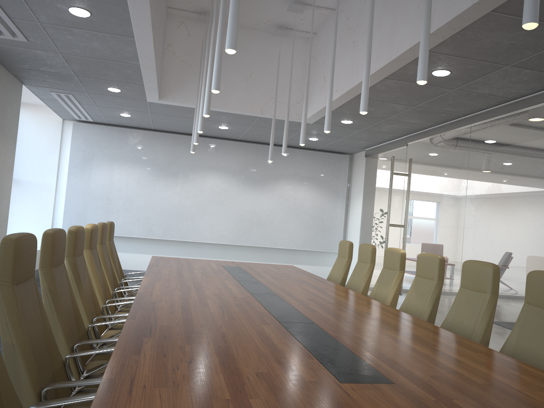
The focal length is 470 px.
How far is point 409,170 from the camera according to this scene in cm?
906

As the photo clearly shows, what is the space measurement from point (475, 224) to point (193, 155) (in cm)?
657

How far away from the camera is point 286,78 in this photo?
853 centimetres

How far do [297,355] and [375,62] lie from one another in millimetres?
4196

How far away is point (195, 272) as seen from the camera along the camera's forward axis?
5.72 m

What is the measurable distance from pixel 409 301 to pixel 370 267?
1.27 meters

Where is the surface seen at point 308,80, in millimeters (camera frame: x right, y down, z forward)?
(479, -1624, 6195)

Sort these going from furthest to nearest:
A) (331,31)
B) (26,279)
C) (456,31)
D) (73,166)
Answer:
1. (73,166)
2. (331,31)
3. (456,31)
4. (26,279)

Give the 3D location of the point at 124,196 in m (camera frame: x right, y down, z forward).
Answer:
(-3.37, -0.16, 10.77)

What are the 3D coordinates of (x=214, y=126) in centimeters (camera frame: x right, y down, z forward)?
(-121, -164, 994)

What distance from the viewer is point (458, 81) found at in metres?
5.78

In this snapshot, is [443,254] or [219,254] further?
[219,254]

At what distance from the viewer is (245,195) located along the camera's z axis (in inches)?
447

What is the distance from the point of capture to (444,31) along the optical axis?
4.39 metres

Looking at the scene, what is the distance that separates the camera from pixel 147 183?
10882mm

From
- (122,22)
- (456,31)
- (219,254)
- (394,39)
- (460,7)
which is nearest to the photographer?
(460,7)

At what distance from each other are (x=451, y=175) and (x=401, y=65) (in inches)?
116

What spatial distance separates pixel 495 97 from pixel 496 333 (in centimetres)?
316

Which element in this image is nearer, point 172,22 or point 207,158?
point 172,22

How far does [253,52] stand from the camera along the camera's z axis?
8415 millimetres

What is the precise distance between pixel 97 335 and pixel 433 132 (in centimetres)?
657

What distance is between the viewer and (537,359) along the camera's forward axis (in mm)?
3217

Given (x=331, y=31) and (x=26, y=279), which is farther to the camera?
(x=331, y=31)
